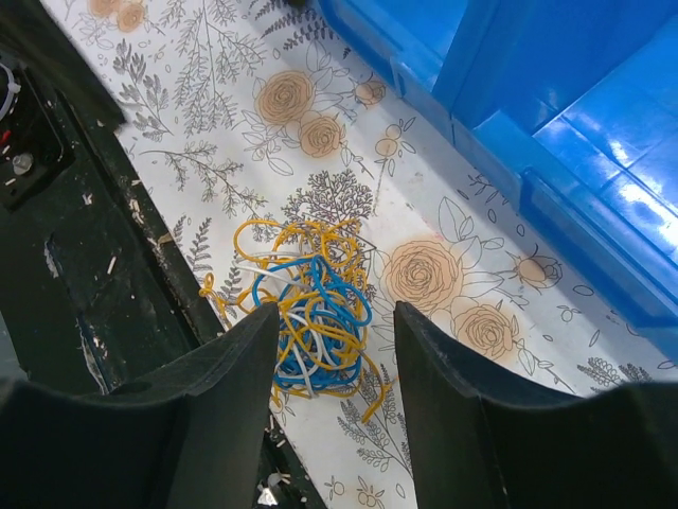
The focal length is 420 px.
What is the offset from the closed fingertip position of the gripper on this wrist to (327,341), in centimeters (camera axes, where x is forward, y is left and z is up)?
(5.0, 0.4, -2.0)

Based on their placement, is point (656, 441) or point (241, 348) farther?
point (241, 348)

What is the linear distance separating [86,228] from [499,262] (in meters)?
0.283

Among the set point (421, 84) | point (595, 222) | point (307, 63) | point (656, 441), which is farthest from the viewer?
point (307, 63)

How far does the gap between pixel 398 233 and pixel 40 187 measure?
28.8cm

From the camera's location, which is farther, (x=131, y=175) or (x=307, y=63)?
(x=131, y=175)

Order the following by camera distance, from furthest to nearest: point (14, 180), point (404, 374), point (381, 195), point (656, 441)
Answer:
point (14, 180) → point (381, 195) → point (404, 374) → point (656, 441)

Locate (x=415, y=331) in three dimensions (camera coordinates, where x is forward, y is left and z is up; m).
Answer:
(0.111, -0.020, -0.019)

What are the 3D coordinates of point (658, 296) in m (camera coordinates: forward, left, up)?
(0.136, -0.106, -0.012)

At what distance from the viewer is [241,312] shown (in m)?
0.243

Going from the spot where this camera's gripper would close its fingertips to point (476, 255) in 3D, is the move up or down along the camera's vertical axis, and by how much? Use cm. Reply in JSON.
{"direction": "up", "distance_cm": 2.1}

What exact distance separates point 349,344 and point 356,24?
0.157 m

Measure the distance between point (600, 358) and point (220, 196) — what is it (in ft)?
0.739

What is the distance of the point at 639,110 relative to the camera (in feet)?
0.652

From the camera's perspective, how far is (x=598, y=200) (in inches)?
5.81

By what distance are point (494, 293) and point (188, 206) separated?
195mm

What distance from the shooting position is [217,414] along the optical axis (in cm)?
7.6

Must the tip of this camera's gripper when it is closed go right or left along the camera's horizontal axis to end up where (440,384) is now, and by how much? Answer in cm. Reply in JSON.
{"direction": "right", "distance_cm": 2.1}

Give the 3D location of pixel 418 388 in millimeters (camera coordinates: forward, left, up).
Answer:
(101, -19, -32)

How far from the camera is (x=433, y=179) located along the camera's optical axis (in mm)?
225

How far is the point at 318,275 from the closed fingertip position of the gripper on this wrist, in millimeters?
67

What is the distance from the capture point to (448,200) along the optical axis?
220 millimetres

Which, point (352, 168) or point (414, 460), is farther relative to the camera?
point (352, 168)

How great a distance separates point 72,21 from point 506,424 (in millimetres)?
457

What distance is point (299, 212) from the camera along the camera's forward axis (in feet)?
0.807

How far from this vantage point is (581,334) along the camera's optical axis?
187 mm

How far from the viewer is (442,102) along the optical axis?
6.80 inches
